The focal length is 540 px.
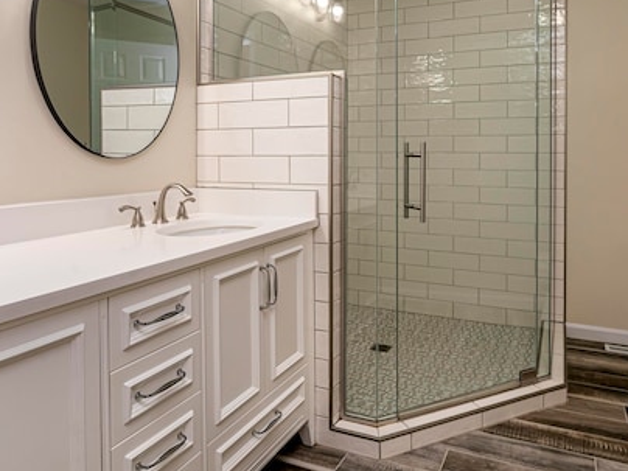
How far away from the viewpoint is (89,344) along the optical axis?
1.07 m

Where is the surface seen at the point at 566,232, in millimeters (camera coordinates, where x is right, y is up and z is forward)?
(1443, 22, 3127)

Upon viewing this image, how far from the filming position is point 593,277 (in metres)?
3.23

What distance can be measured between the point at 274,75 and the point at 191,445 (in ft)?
4.75

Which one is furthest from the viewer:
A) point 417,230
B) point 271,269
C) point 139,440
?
point 417,230

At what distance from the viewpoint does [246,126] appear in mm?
2159

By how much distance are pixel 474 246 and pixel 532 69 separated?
0.96 meters

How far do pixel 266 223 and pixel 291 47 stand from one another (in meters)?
0.94

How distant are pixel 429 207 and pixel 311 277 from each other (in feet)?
3.18

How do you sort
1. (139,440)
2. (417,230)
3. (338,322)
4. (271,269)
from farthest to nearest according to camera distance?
(417,230)
(338,322)
(271,269)
(139,440)

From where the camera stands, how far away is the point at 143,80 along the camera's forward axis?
1980mm

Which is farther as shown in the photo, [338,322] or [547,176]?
[547,176]

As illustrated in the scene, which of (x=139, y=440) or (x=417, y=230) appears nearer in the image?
(x=139, y=440)

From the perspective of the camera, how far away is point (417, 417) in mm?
2127

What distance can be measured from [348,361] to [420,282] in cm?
99

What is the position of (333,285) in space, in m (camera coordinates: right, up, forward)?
(0.07, -0.19, 2.06)

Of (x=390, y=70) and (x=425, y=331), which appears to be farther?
(x=425, y=331)

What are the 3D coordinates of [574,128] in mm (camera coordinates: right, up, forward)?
(1510, 627, 3146)

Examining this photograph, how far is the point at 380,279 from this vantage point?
90.9 inches

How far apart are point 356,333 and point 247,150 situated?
873mm

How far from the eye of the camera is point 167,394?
4.25ft

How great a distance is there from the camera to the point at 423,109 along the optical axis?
108 inches

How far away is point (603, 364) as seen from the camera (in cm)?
289
